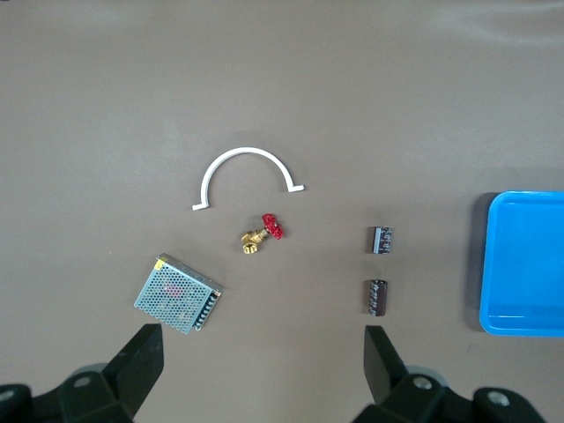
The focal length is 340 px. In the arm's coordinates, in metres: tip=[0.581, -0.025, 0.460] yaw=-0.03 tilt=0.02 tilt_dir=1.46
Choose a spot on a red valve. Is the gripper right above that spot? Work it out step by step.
Red valve: at (273, 228)
Spot straight below the gripper: (278, 235)
Gap right in the picture ~ -0.009 m
Gap up in the picture ~ 0.013 m
Picture right, in the arm's axes = (cos(yaw), sin(yaw)) = (cos(-0.03), sin(-0.03)) = (1.000, -0.030)
Picture up, in the arm's axes = (-sin(yaw), cos(yaw)) = (0.030, 1.000)
Move = gap right * picture right + gap up * picture up = -0.009 * (1.000, -0.030) + 0.013 * (0.030, 1.000) = (-0.009, 0.013) m
New position = tip + move = (0.581, -0.025) + (-0.009, 0.013) = (0.572, -0.012) m
Distance to move = sqrt((-0.009)**2 + 0.013**2) = 0.016 m
Lined up (within 0.02 m)? 0.016 < 0.02, so yes
